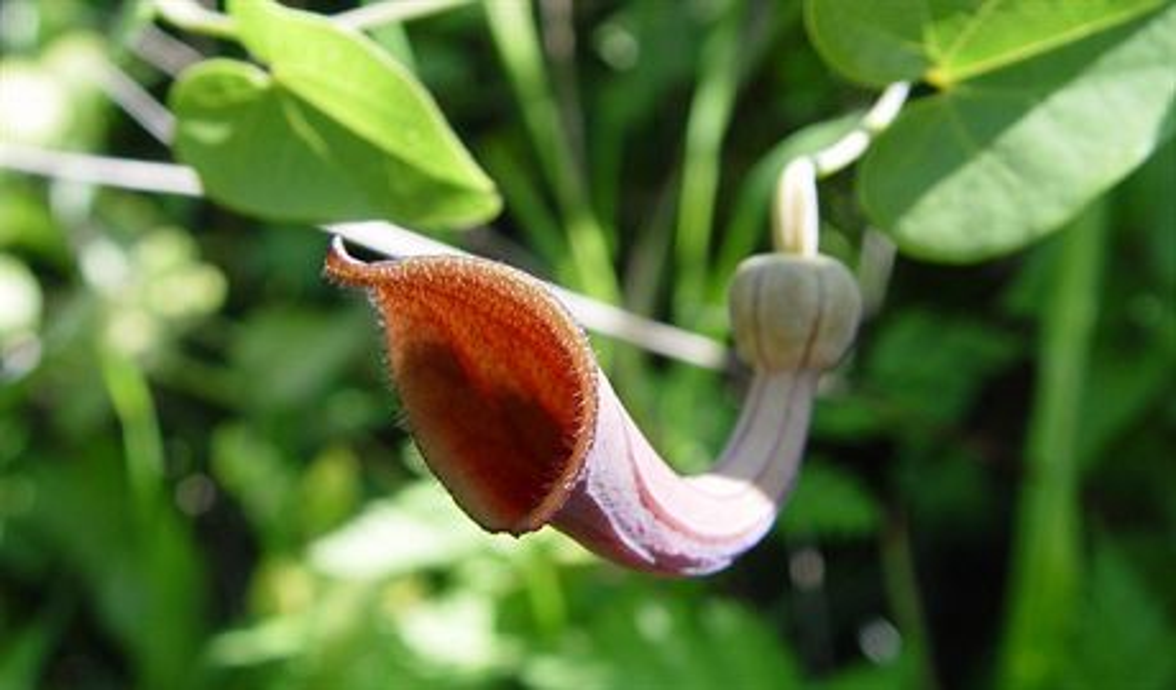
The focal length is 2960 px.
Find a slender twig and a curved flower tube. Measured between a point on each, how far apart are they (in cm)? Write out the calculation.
Slender twig: at (824, 164), depth ~ 20.5 cm
Curved flower tube: at (571, 417), depth ~ 17.2 cm
Gap in the image plane ~ 2.4 cm
Depth gap = 20.5 - 17.2 = 3.3 cm
Straight-line distance = sqrt(gap in the image plane**2 + depth gap**2) = sqrt(2.4**2 + 3.3**2) = 4.1 cm
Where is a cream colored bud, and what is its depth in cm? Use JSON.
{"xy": [793, 310], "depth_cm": 19.8}
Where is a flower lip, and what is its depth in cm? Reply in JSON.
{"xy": [484, 379], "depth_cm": 17.3}
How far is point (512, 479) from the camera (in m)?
0.175
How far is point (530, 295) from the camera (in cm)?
16.5
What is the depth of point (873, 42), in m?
0.202
